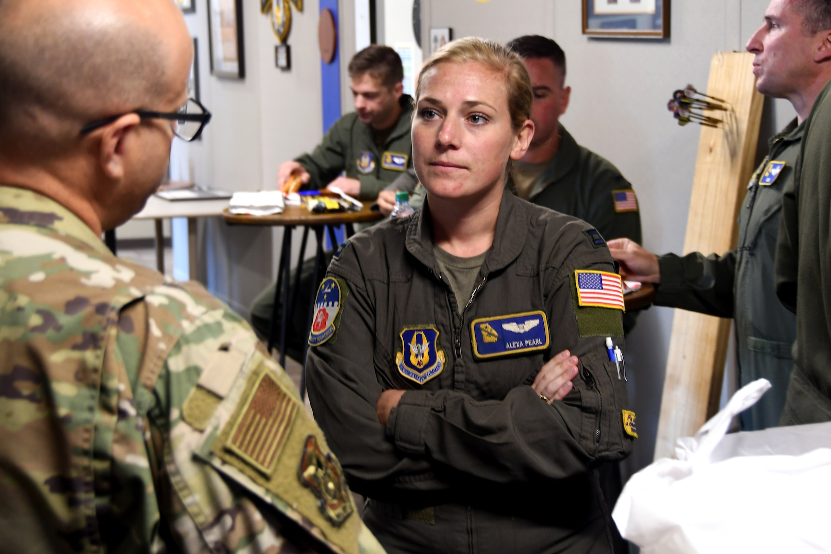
**Question:** what length is the pilot wings badge at column 510, row 334
Answer in m.
**Answer:** 0.10 m.

**Question:** Which object, the woman in olive flight suit at column 473, row 339 or the seated man in flight suit at column 354, row 154, has more distance to the camera?
**Answer:** The seated man in flight suit.

**Question:** Tell me the width of the woman in olive flight suit at column 473, row 339 in the real world. Answer in m.
**Answer:** 0.41 m.

